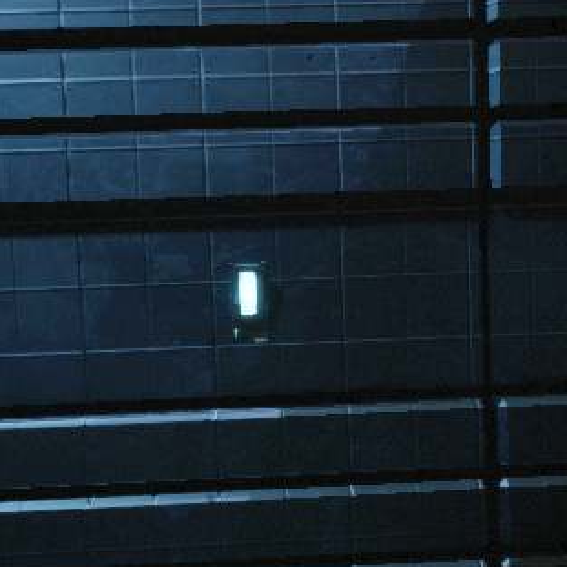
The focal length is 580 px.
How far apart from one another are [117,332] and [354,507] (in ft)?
11.2

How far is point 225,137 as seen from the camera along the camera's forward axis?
6.73m

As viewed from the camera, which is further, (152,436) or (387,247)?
(387,247)

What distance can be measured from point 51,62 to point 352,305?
4.28 m

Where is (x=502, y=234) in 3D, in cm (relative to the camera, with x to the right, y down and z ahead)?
(258, -54, 693)

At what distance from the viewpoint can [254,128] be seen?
6.82m

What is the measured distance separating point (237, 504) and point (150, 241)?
3180 mm

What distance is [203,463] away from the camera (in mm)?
6455

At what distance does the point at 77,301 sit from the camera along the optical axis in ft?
22.2

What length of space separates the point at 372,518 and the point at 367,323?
226 cm

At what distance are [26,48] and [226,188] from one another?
278 centimetres

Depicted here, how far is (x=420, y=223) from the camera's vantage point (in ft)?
22.7

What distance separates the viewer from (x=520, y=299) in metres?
6.88

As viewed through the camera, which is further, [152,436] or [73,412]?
[73,412]

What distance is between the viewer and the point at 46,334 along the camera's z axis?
674 centimetres

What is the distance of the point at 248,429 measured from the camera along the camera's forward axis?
649 centimetres

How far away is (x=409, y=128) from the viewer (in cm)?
678

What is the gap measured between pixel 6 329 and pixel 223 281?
8.37ft

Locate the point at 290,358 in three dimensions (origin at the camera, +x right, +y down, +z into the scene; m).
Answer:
(0.09, 0.91, 6.78)

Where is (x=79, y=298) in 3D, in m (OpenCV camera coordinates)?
(-2.35, 0.20, 6.78)
